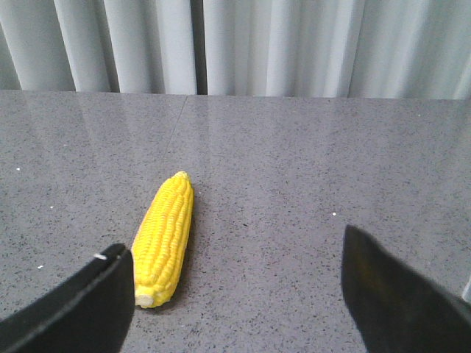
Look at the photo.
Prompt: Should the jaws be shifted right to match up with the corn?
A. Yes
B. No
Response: B. No

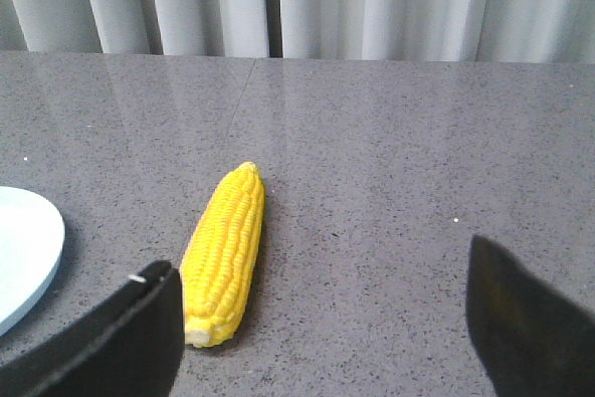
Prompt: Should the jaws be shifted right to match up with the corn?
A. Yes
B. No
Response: B. No

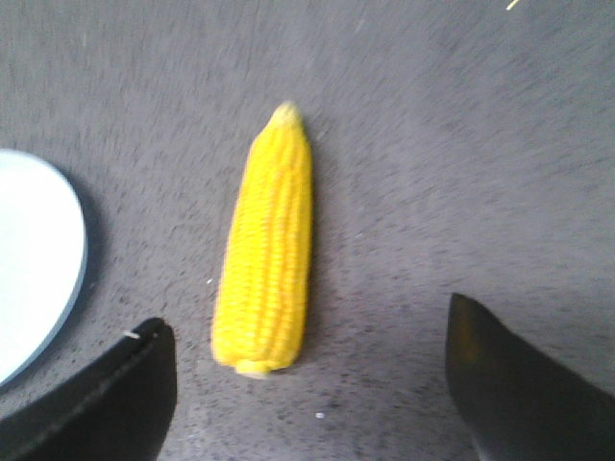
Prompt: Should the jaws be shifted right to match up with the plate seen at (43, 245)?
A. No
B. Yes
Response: A. No

